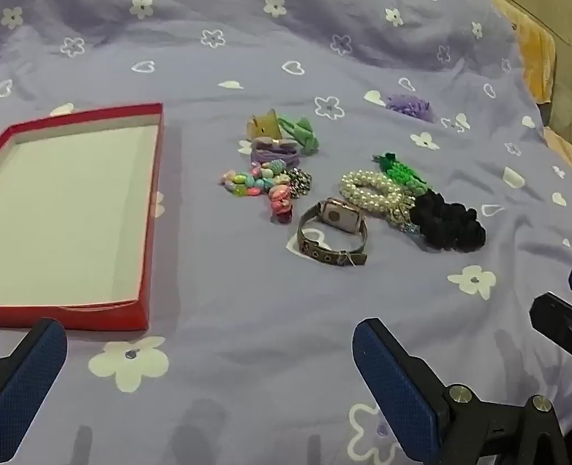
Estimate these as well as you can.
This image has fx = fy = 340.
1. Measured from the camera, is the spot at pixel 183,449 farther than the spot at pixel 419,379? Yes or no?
yes
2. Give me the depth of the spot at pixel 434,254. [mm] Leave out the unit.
281
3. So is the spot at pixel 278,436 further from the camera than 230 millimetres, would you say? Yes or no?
no
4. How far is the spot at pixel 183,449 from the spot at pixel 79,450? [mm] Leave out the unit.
51
